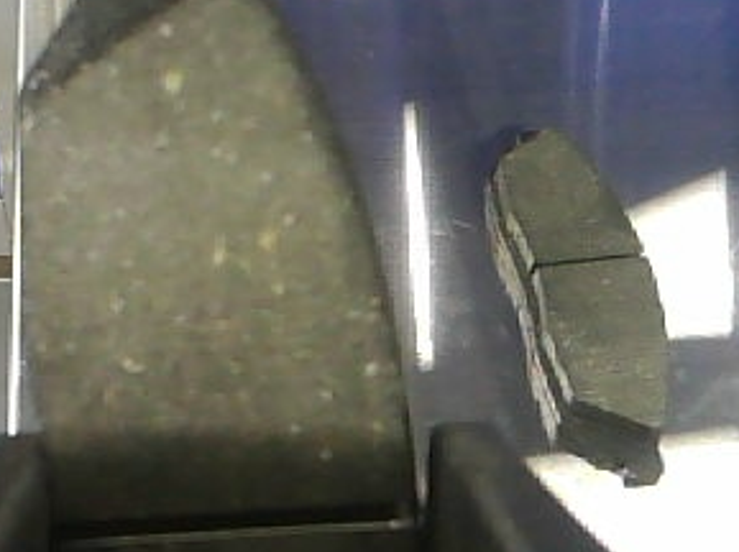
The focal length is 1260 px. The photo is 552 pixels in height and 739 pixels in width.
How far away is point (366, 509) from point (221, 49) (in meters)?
0.043

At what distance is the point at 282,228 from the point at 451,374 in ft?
0.796

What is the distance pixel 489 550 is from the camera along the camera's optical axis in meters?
0.100

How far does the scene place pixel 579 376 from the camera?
13.48 inches

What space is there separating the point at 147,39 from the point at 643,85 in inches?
13.07

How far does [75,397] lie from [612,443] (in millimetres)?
247

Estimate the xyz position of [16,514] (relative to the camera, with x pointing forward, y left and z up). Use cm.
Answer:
(9.7, 2.7, -1.9)

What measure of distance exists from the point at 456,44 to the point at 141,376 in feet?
1.080

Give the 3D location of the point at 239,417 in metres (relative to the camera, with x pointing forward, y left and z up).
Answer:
(0.112, 0.012, -0.013)

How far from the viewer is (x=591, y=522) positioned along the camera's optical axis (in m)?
0.332

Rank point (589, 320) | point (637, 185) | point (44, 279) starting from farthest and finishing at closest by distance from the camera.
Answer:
point (637, 185) > point (589, 320) > point (44, 279)

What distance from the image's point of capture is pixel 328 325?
113 millimetres

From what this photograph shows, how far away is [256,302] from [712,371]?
10.69 inches

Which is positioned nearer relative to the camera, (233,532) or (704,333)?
(233,532)

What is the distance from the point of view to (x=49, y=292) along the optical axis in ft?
0.362

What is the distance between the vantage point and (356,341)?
11.3 centimetres

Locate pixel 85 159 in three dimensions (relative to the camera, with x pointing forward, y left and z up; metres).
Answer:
(0.110, 0.025, 0.010)

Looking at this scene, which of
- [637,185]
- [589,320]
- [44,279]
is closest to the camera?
[44,279]

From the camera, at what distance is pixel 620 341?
35.0cm

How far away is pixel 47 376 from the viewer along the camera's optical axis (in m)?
0.110

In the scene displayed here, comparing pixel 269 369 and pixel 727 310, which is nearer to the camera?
pixel 269 369

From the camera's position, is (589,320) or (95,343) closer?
(95,343)

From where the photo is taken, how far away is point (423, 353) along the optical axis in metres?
0.354
